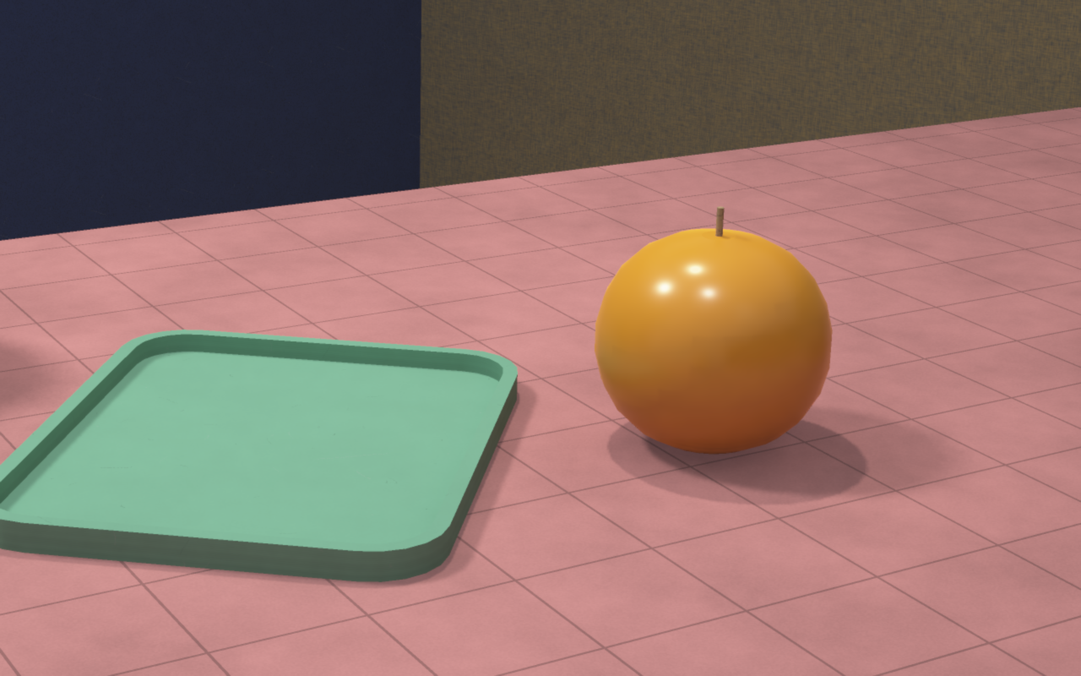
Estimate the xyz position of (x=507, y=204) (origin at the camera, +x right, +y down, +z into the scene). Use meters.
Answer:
(-0.016, -0.067, 1.052)

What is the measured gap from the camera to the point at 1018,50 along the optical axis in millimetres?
3247

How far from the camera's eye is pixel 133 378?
789 mm

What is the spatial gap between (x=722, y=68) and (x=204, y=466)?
2.975 m

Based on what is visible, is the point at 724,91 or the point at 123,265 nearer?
the point at 123,265

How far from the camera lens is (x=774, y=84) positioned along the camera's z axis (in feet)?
11.642

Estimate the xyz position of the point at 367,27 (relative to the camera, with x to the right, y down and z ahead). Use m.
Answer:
(-0.325, -0.584, 3.912)

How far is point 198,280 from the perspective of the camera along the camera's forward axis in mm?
917

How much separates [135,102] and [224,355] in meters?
2.780

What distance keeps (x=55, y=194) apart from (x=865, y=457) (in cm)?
284.4

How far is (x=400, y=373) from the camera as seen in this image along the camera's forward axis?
803 mm

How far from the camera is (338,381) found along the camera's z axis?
0.792m

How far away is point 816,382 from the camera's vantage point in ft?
2.359

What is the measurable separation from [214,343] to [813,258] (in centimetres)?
30.4

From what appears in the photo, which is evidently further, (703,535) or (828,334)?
(828,334)

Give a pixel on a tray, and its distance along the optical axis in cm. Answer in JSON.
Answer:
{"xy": [263, 456], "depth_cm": 71.8}

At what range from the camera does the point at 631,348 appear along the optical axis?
0.710 m

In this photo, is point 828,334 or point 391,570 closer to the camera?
point 391,570
